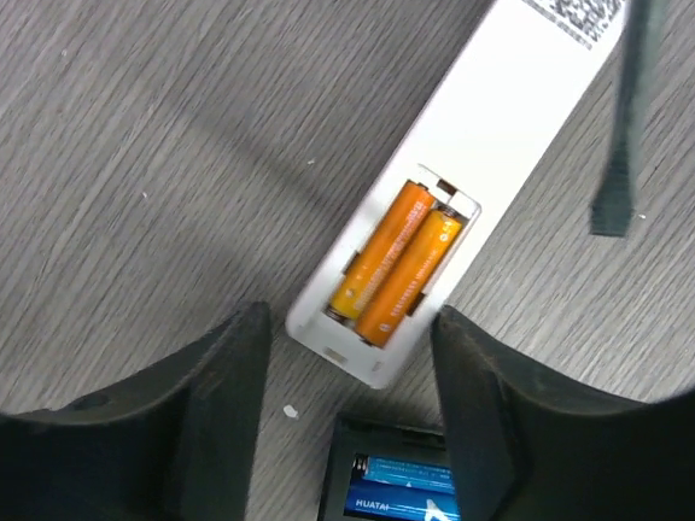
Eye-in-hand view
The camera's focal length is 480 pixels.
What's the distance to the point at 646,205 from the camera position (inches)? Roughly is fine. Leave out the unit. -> 6
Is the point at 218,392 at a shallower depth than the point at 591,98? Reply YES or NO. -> YES
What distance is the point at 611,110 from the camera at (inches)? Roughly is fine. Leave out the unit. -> 6
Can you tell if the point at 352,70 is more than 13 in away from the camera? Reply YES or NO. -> NO
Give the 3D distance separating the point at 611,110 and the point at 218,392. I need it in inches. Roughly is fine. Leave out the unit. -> 6
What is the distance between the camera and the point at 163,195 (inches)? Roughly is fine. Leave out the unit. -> 6
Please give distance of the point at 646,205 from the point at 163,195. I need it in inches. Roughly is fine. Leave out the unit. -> 6
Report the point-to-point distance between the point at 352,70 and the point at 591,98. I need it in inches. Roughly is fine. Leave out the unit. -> 3
